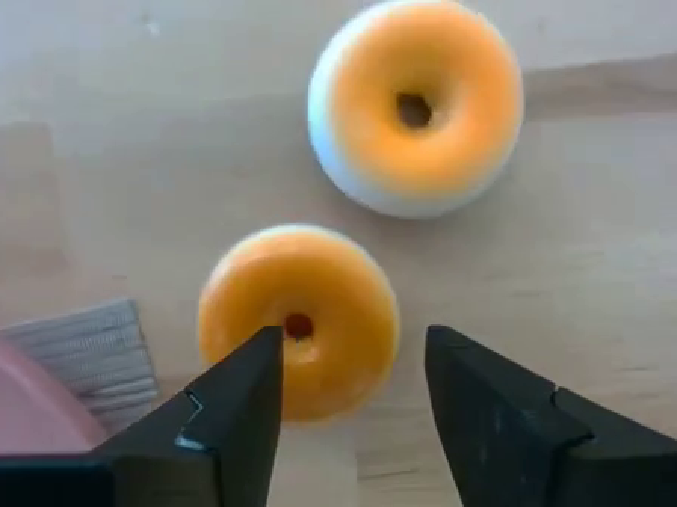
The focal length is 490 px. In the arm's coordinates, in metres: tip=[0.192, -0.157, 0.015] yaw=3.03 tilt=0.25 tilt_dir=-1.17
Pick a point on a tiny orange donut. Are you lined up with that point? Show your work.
Tiny orange donut: at (298, 320)
Spot straight below the gripper: (365, 346)
Error right in the image ≈ -0.016 m
Error up in the image ≈ 0.005 m
Image right, in the arm's axes = (cos(yaw), sin(yaw)) = (cos(3.03), sin(3.03)) = (-0.994, 0.111)
Image up, in the arm's axes = (-sin(yaw), cos(yaw)) = (-0.111, -0.994)
Move = error right * image right + error up * image up = -0.016 * (-0.994, 0.111) + 0.005 * (-0.111, -0.994) = (0.015, -0.007) m
Target = tip + move = (0.192, -0.157) + (0.015, -0.007) = (0.207, -0.164) m
Length of the move = sqrt(0.015^2 + (-0.007)^2) = 0.017 m
Lined up (within 0.02 m)? 0.017 < 0.02, so yes
